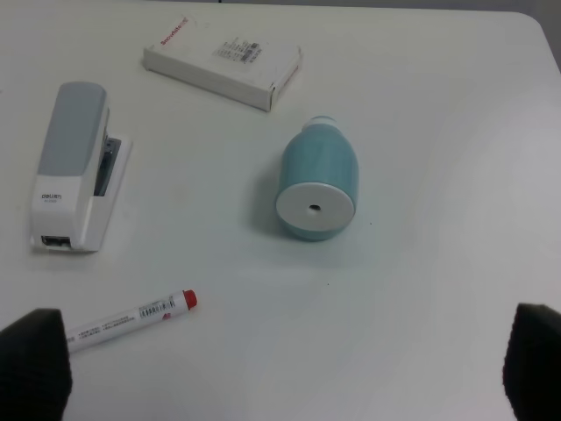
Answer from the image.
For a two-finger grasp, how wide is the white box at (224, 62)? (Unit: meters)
roughly 0.065 meters
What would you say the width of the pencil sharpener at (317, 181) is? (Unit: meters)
It measures about 0.060 meters.
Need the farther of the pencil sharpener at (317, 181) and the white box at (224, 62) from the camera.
Farther: the white box
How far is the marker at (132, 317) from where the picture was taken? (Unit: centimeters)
Estimated at 39.6 centimeters.
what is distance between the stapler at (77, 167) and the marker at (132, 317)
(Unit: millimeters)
The distance is about 121 millimeters.
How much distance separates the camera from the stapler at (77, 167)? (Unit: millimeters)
The camera is 403 millimeters from the stapler at (77, 167).
